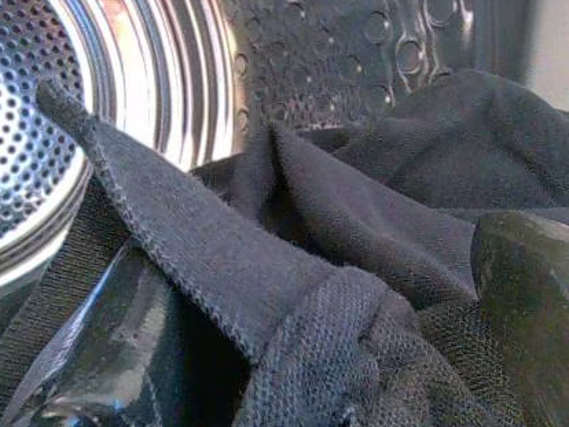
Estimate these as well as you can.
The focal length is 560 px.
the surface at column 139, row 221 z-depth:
7.2cm
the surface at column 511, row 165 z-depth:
14.4cm
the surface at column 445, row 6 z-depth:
35.0cm
